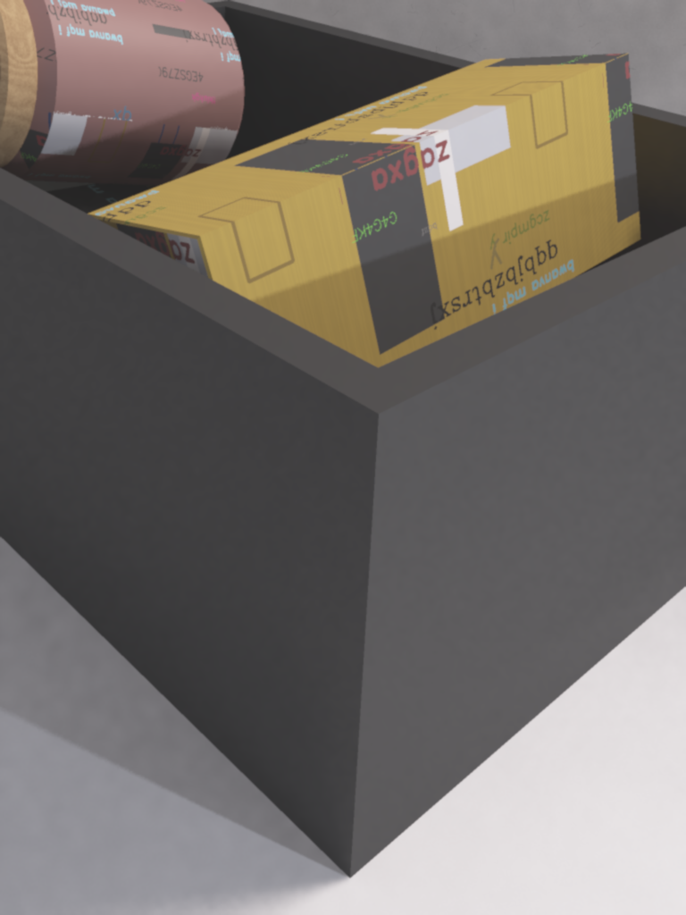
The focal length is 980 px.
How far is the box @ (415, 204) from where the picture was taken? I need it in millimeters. It's roughly 319 millimetres from the lens.
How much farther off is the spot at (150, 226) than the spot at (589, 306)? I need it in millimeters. 41 millimetres behind.
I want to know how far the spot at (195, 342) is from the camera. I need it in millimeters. Estimated at 250 millimetres.
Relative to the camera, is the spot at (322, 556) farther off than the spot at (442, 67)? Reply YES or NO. NO.
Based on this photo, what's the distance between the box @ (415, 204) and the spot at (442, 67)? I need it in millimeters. Roughly 182 millimetres.
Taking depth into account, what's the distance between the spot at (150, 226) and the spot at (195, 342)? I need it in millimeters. 62 millimetres or so.
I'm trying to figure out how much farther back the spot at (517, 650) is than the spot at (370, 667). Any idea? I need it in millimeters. 66 millimetres farther.
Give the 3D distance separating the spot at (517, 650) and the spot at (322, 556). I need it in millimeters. That's roughly 104 millimetres.
